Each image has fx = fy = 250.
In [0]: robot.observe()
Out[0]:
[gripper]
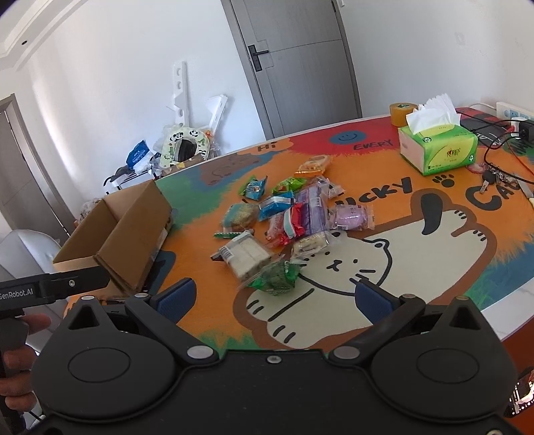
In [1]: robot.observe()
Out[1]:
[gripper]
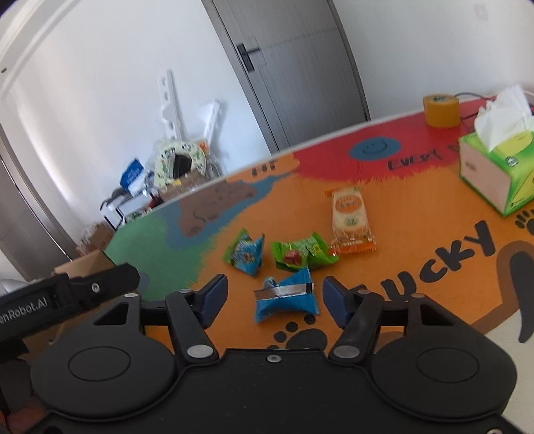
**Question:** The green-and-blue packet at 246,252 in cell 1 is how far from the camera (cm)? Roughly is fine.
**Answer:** Somewhere near 28 cm.

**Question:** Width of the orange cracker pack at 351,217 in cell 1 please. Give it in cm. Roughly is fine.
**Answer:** roughly 4 cm

